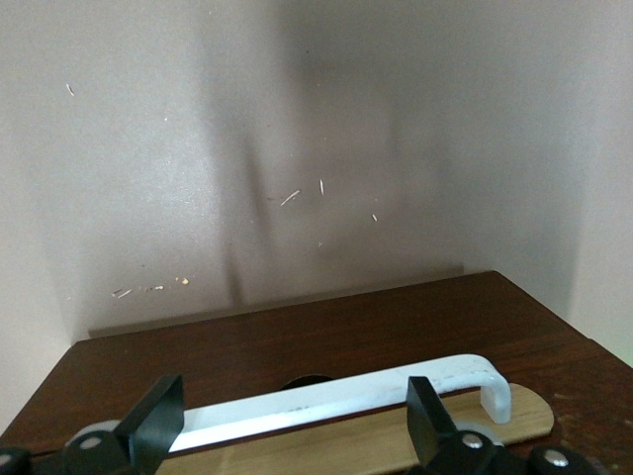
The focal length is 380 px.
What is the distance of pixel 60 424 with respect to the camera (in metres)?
0.206

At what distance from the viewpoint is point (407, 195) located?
0.289 m

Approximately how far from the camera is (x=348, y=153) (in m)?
0.272

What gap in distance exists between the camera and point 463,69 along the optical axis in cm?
26.4

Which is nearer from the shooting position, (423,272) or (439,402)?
(439,402)

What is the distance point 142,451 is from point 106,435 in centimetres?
1.5

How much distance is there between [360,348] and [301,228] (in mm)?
98

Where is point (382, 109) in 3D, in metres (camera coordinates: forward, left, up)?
(0.265, -0.043, 0.092)

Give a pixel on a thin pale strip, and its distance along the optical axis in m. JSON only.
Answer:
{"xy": [396, 439], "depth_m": 0.169}

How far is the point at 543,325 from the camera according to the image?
24.1cm

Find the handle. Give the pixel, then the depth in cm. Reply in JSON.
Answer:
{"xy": [336, 396], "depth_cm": 15.6}

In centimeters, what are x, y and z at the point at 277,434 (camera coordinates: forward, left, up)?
(18.1, 2.0, -9.2)

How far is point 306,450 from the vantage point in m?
0.170

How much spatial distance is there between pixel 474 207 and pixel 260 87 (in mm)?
184

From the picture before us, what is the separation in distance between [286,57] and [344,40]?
0.040m

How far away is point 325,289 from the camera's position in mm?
306

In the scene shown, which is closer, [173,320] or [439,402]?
[439,402]

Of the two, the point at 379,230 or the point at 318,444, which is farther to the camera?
the point at 379,230

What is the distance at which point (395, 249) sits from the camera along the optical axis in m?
0.303
